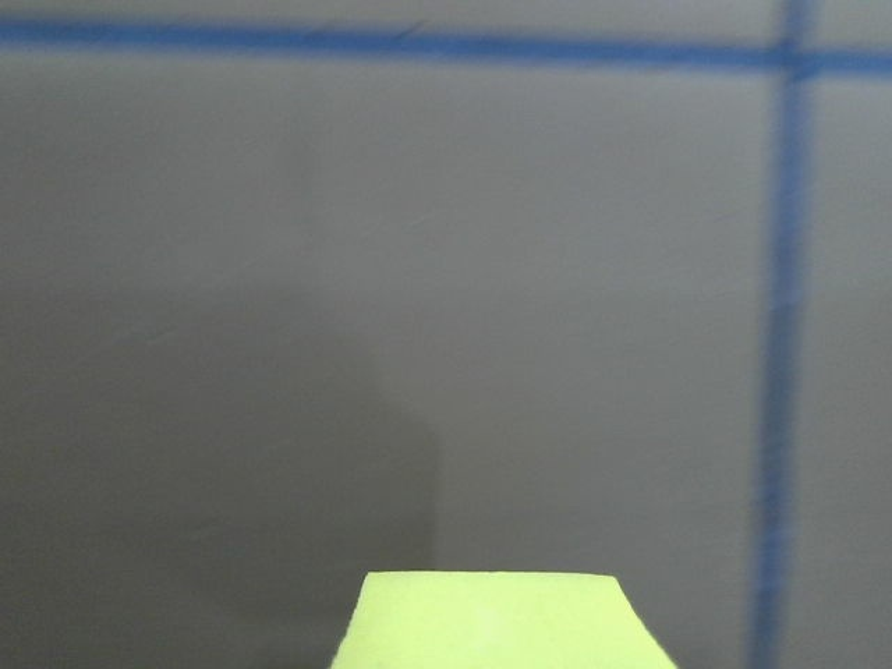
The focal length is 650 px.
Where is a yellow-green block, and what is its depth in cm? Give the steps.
Location: (416, 619)
Edges: (351, 620), (639, 620)
Apparent size = 639 - 351 = 288 px
Physical size: about 5.9 cm
Depth = focal length * physical size / apparent size = 650 * 5.9 / 288 = 13.3 cm
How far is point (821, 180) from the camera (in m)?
0.217
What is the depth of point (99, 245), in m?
0.203
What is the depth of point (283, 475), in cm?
20.6
